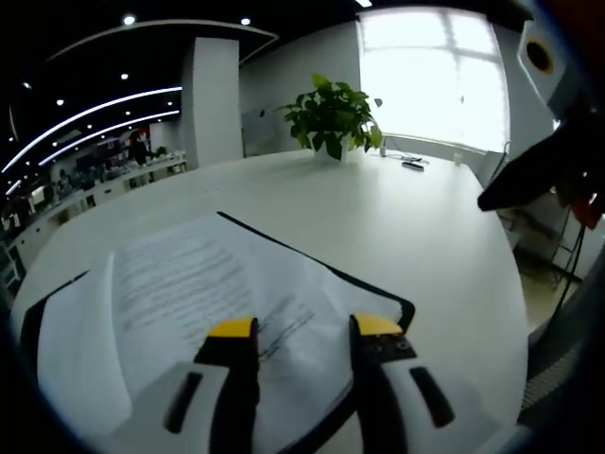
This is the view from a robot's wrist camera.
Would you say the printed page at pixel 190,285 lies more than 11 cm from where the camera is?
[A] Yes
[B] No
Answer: A
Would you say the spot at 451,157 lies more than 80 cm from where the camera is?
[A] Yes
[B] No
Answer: A
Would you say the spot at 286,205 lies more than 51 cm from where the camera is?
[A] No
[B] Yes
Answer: A
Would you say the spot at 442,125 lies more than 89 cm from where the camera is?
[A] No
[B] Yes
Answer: B
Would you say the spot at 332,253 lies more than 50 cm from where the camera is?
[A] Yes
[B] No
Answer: B
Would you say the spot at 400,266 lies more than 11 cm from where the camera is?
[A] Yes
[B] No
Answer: A
